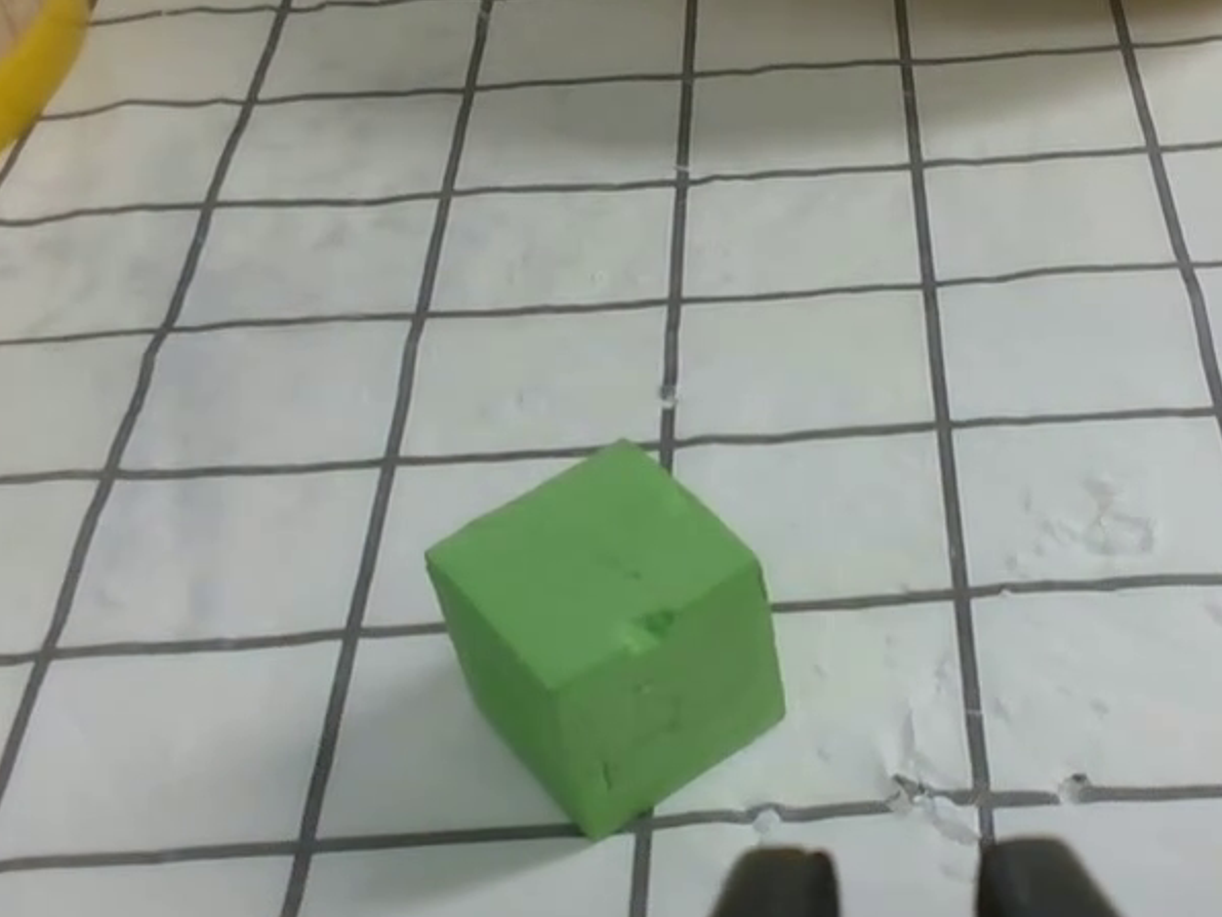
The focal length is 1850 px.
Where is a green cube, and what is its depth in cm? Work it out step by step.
Position in the image: (597, 583)
Edge pixels: (527, 495), (707, 769)
Span in the image = sqrt((707 - 527)^2 + (769 - 495)^2) = 328 px
Actual span: about 4.4 cm
Depth = focal length * actual span / span in the image = 1850 * 4.4 / 328 = 24.8 cm
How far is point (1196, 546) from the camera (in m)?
0.278
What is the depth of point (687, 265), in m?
0.339
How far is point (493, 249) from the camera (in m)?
0.347
